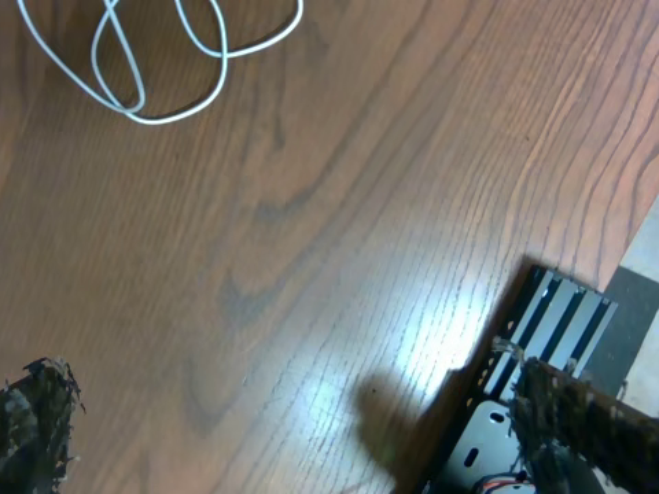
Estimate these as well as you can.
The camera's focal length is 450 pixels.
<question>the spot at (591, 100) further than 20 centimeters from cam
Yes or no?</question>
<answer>Yes</answer>
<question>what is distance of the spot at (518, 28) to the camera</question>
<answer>~33.1 centimeters</answer>
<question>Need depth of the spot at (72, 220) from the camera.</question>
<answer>~31.4 centimeters</answer>
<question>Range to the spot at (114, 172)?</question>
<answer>~31.3 centimeters</answer>
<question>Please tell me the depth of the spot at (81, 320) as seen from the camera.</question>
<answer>~32.3 centimeters</answer>
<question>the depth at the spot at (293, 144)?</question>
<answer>~32.4 centimeters</answer>
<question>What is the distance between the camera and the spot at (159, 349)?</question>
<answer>~33.1 centimeters</answer>
